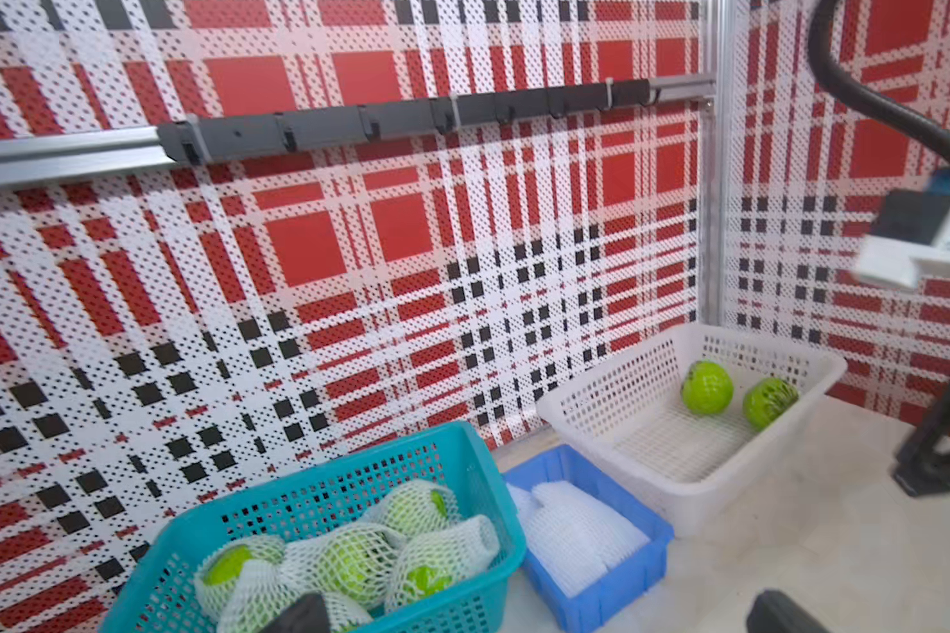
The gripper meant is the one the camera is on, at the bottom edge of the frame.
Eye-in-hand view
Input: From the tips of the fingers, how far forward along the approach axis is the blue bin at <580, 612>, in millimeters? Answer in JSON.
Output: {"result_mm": 190}
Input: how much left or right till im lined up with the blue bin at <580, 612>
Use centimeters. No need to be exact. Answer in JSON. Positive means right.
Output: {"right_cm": 4}
